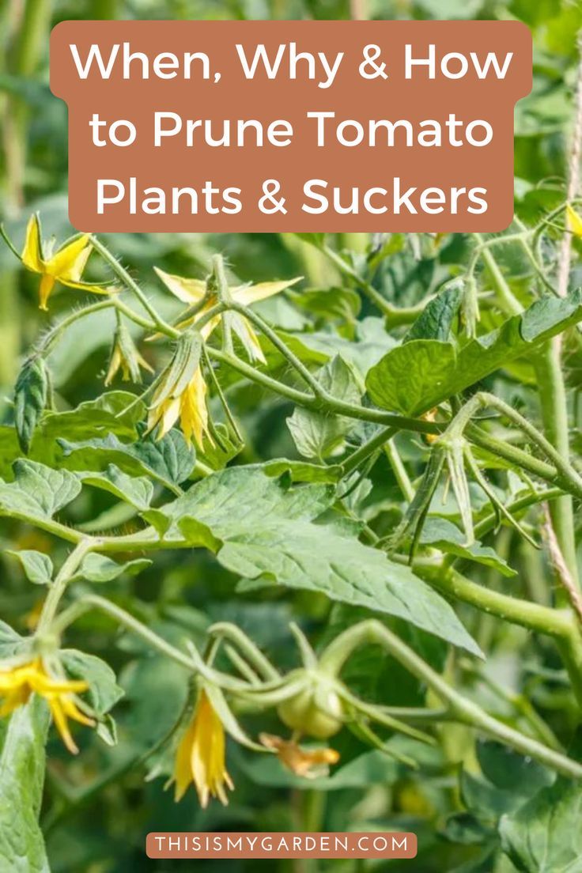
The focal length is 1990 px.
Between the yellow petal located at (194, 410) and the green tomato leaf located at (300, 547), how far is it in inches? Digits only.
1.4
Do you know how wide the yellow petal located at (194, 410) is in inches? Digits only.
0.2
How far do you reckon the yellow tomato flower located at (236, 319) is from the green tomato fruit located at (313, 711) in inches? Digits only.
3.5
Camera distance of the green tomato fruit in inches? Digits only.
10.9
